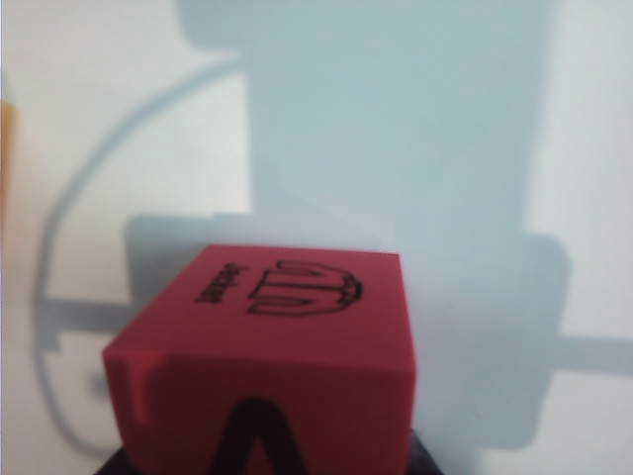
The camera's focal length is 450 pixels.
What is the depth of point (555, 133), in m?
0.105
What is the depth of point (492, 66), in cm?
10.3
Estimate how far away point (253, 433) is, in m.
0.071
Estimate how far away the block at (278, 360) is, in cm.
6.8
